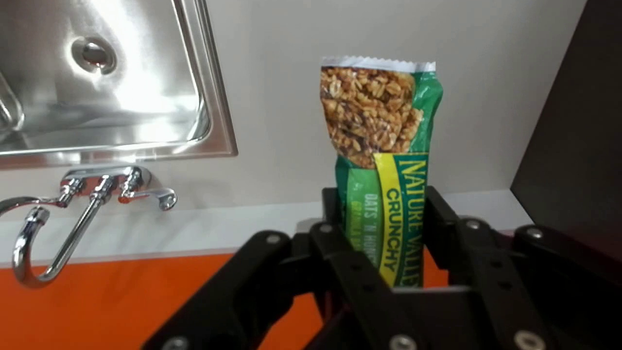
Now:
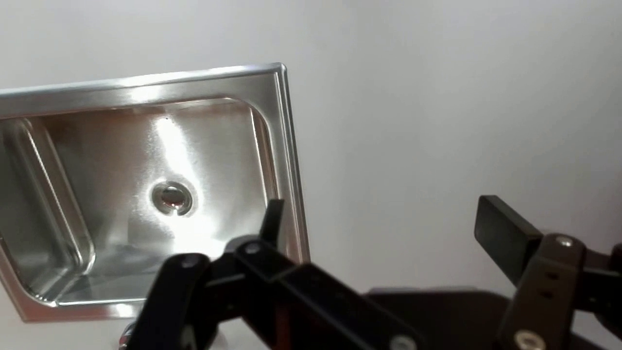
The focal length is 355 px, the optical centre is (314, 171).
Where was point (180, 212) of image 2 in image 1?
[104, 71]
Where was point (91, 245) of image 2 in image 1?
[17, 103]
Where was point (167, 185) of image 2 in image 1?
[86, 42]
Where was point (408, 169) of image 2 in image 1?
[313, 24]
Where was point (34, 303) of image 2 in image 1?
out of view
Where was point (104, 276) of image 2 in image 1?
[37, 131]
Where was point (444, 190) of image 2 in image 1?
[345, 46]
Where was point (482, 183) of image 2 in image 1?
[377, 40]
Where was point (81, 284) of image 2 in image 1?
[14, 138]
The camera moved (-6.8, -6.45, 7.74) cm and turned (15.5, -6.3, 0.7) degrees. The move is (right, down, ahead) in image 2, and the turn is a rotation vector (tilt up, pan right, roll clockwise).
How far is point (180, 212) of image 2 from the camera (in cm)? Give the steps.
Match in image 1: (104, 71)
Lens distortion: small
Without the rotation = (104, 71) rotated by (-15.5, 6.3, -0.7) degrees = (159, 174)
Shift in y = 174 - 212 = -38 px
Pixels from centre = 174 - 171 = 3 px
Depth = (focal length · move down - pixels from centre · move ahead) / shift = (355 · (-6.45) - 3 · 7.74) / (-38) = (-2289.75 - 23.22) / (-38) = -2312.97 / (-38) = 60.9 cm
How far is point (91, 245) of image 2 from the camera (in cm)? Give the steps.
Match in image 1: (17, 103)
Lens distortion: small
Without the rotation = (17, 103) rotated by (-15.5, 6.3, -0.7) degrees = (81, 205)
Shift in y = 205 - 245 = -40 px
Pixels from centre = 205 - 171 = 34 px
Depth = (focal length · move down - pixels from centre · move ahead) / shift = (355 · (-6.45) - 34 · 7.74) / (-40) = (-2289.75 - 263.16) / (-40) = -2552.91 / (-40) = 63.8 cm
